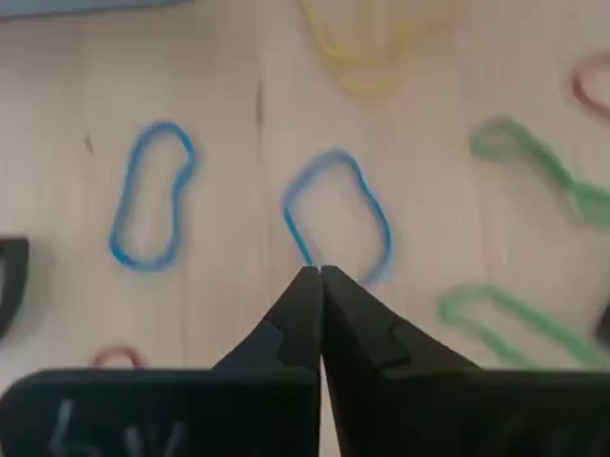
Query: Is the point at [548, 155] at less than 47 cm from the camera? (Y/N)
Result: Y.
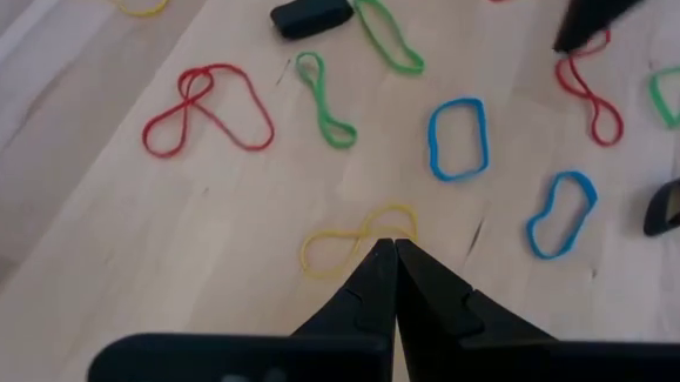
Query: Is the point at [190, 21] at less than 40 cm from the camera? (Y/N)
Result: Y.
